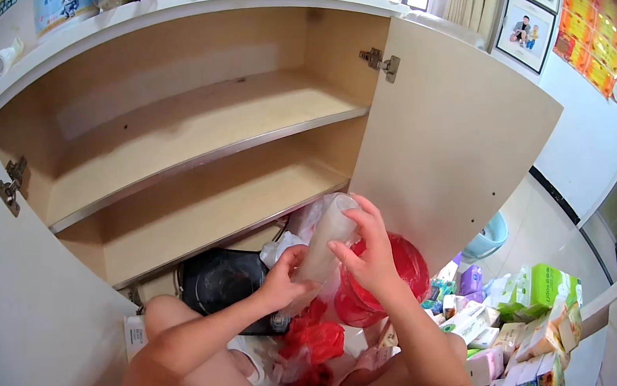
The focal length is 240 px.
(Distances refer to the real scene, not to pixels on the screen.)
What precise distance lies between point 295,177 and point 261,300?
412 mm

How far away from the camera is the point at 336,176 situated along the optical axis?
2.379ft

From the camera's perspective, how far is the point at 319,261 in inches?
14.68

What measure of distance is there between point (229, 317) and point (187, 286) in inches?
15.14

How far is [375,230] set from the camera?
0.300 metres

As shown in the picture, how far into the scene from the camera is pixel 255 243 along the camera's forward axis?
0.794 m

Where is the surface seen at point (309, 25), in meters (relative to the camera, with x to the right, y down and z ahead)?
(0.007, -0.493, 0.591)

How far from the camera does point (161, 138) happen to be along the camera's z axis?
0.398m

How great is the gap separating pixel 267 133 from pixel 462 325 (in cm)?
69.9

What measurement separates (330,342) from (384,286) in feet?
1.448

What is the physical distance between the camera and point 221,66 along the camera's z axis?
0.550 meters

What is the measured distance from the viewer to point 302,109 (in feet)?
1.624

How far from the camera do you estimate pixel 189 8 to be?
21.7cm

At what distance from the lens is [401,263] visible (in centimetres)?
63.4

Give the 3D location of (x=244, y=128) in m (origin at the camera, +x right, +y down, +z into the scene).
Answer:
(-0.121, -0.122, 0.437)

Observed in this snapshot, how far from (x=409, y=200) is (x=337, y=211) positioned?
342 mm

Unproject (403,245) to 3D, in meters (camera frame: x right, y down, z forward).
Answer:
(0.275, 0.149, 0.646)
